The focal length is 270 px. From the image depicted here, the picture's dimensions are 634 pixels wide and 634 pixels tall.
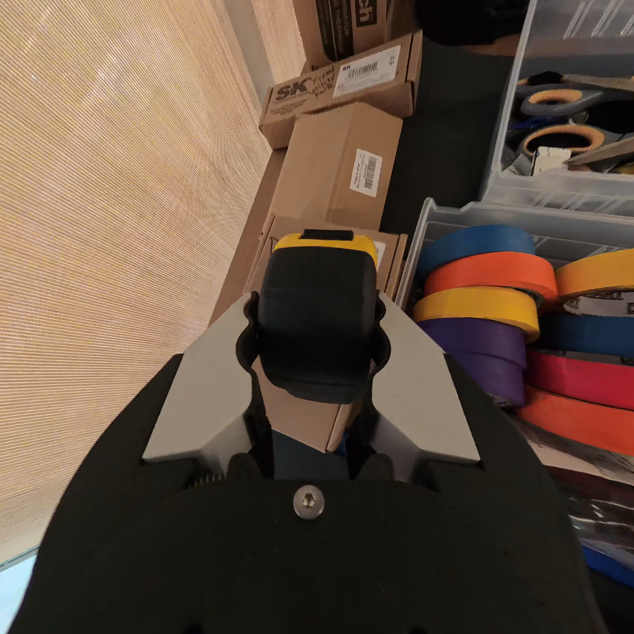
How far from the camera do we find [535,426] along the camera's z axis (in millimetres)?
198

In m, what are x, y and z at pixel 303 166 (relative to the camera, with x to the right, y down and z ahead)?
(-0.015, -0.173, 0.305)

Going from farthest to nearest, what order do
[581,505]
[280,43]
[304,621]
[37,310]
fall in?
[280,43]
[37,310]
[581,505]
[304,621]

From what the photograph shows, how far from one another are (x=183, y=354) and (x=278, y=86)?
0.450 m

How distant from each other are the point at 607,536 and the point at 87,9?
0.534 meters

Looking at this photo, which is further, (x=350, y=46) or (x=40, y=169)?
(x=350, y=46)

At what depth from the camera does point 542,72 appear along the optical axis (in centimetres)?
28.7

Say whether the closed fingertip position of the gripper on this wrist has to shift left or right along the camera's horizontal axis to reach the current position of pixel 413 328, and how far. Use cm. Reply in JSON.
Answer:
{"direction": "right", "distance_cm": 3.8}

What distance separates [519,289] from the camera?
19.7 cm

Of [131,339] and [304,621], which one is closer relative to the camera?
[304,621]

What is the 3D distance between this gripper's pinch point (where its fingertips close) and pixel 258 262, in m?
0.103

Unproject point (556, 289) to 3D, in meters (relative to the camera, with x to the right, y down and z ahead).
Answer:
(0.177, -0.020, 0.197)

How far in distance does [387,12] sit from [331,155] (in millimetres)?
211

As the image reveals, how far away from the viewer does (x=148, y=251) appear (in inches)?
13.59

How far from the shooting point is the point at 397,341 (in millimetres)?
96

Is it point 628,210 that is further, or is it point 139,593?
point 628,210

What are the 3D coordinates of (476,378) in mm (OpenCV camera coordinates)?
(107, 41, 179)

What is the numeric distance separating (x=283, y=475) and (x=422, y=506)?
25.7 centimetres

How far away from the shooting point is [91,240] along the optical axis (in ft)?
0.916

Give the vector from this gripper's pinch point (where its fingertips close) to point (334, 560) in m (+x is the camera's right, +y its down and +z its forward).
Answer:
(0.003, 0.054, -0.110)

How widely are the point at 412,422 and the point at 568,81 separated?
1.342 ft

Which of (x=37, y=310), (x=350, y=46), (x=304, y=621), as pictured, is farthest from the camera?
(x=350, y=46)

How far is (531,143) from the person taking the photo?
28.1 centimetres

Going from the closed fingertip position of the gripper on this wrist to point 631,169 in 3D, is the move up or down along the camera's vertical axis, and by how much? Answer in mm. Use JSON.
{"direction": "up", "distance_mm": 124}

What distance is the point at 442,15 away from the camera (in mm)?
364

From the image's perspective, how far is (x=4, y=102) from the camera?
204mm

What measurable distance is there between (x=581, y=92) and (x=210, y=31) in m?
0.457
